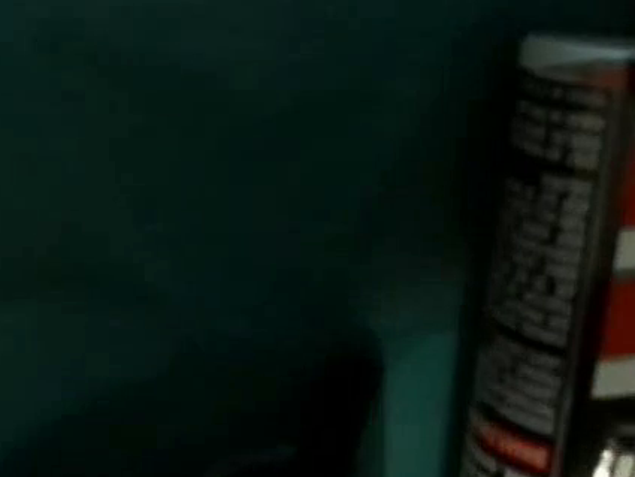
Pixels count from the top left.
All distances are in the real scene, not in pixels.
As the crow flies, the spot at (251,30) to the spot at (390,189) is 2.7 cm.
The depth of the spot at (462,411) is 14.9 cm.
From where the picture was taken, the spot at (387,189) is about 12.9 cm away.
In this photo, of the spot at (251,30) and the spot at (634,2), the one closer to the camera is the spot at (251,30).
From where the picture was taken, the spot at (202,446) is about 13.2 cm away.
